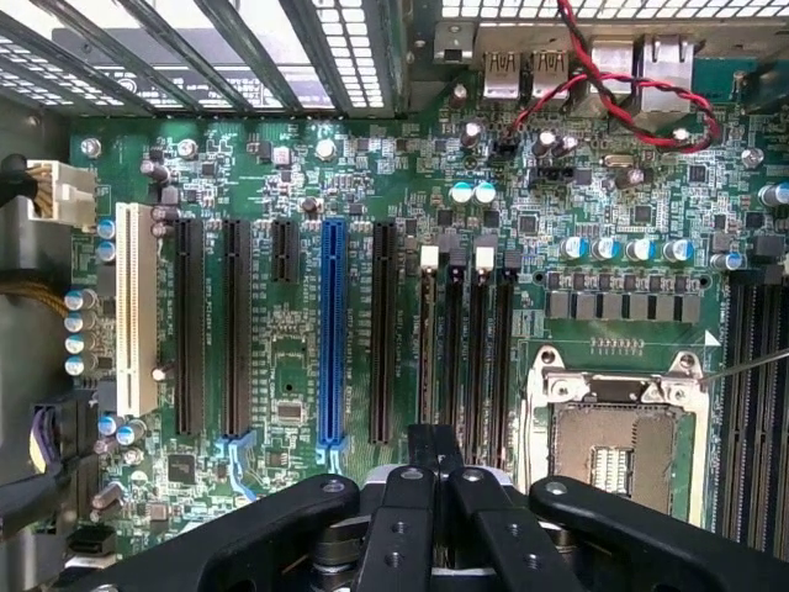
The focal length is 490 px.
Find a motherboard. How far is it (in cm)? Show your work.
Pixel: (316, 286)
Edges: (67, 323), (730, 292)
Size in pixels = sqrt((730 - 67)^2 + (323 - 292)^2) = 664 px
Actual size ≈ 27.1 cm
Distance = focal length * actual size / size in pixels = 490 * 27.1 / 664 = 20.0 cm
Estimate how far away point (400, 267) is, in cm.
20.0
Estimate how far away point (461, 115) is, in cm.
19.6
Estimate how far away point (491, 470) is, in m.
0.12
